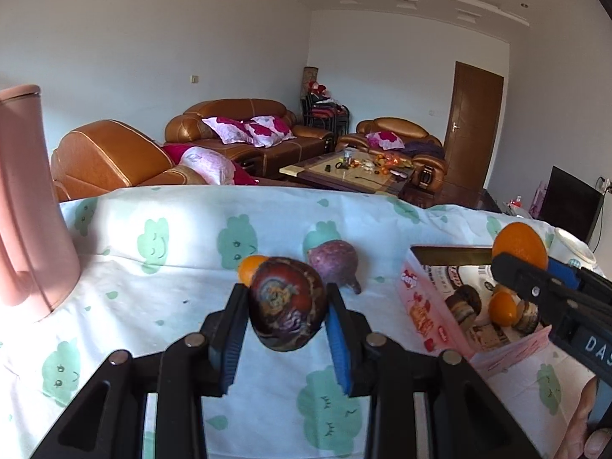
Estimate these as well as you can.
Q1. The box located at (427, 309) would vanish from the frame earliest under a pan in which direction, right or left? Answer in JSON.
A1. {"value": "left"}

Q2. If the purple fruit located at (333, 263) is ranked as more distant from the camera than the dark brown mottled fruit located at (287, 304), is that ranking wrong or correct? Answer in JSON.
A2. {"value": "correct"}

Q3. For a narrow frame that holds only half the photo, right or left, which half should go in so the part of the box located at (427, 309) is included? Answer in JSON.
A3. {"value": "right"}

